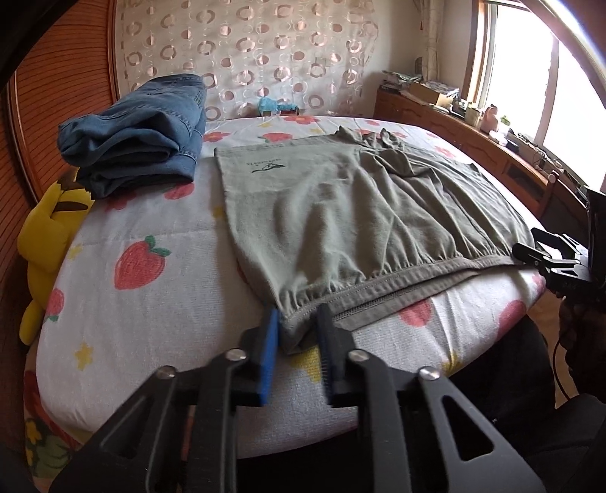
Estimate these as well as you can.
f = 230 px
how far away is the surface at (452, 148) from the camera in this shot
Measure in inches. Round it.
17
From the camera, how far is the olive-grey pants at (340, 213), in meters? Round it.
0.20
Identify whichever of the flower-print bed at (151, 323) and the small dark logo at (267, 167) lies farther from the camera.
small dark logo
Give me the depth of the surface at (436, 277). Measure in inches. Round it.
6
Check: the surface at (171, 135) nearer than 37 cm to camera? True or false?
True.
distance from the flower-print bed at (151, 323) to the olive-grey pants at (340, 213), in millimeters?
169
